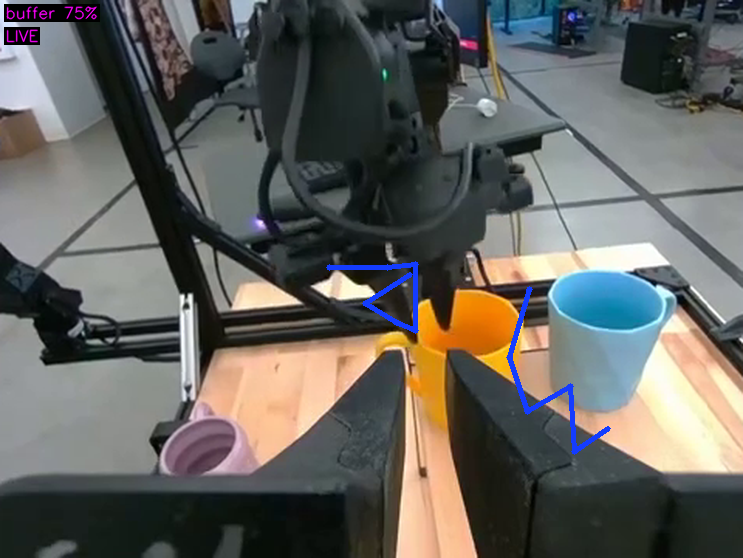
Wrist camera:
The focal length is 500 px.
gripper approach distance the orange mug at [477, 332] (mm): 304
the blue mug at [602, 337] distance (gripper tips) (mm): 313
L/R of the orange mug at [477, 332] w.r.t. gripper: right
